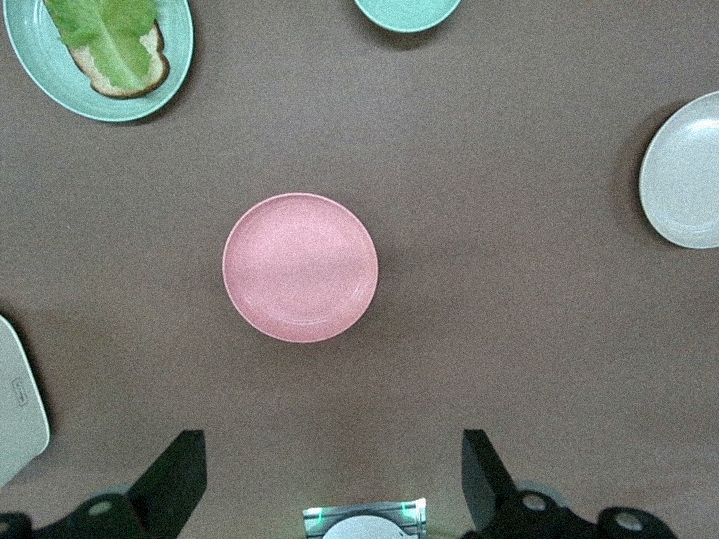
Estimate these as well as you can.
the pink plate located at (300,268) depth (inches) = 23.0
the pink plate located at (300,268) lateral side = left
